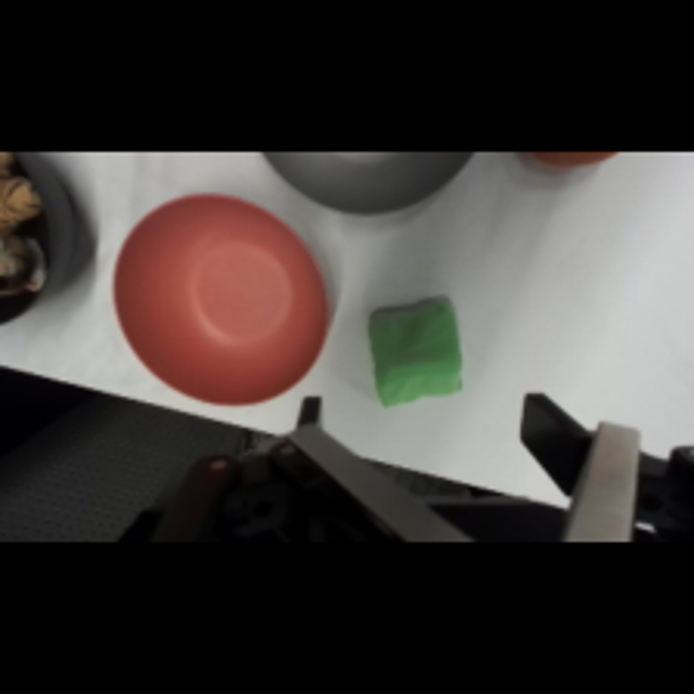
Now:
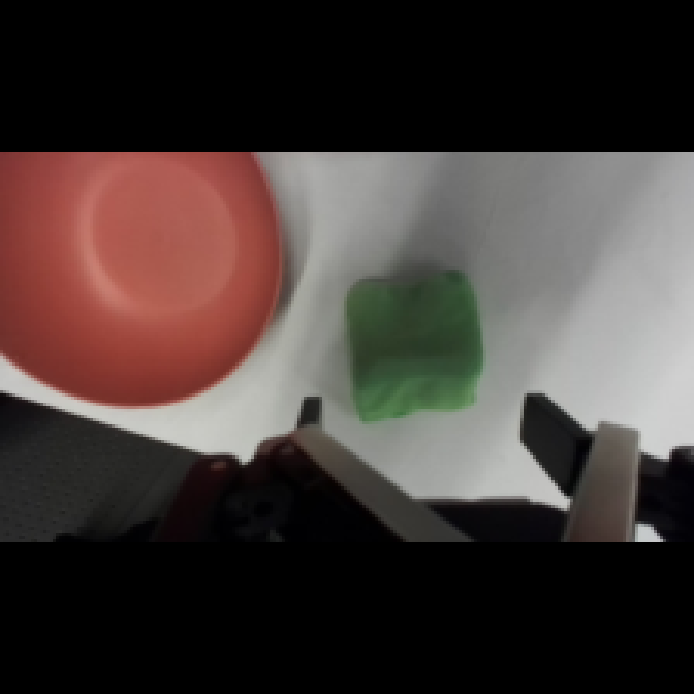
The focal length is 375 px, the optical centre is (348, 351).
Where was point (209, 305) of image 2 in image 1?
[275, 334]
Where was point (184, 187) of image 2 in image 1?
[256, 259]
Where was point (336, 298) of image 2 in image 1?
[360, 323]
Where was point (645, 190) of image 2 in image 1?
[567, 237]
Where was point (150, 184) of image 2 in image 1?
[234, 259]
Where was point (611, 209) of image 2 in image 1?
[544, 251]
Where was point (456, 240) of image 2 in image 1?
[440, 279]
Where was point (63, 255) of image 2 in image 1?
[180, 309]
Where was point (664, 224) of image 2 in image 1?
[582, 258]
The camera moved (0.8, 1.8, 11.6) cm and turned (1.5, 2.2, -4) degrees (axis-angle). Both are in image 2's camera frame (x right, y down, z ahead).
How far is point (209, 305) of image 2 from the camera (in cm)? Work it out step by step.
Same point in image 1: (275, 334)
Lens distortion: small
Corrected for the turn = (275, 334) rotated by (-1.5, -2.2, 4) degrees = (261, 338)
Shift in x = 261 - 209 = 52 px
Pixels from centre = 261 - 348 = -87 px
Depth = (focal length * move right - pixels from centre * move ahead) / shift = (375 * 0.8 - (-87) * 11.6) / 52 = (300 - (-1009.2)) / 52 = 1309.2 / 52 = 25.2 cm
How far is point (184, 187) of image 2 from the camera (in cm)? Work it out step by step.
Same point in image 1: (256, 259)
Lens distortion: small
Corrected for the turn = (256, 259) rotated by (-1.5, -2.2, 4) degrees = (248, 262)
Shift in y = 262 - 187 = 75 px
Pixels from centre = 262 - 351 = -89 px
Depth = (focal length * move down - pixels from centre * move ahead) / shift = (375 * 1.8 - (-89) * 11.6) / 75 = (675 - (-1032.4)) / 75 = 1707.4 / 75 = 22.8 cm
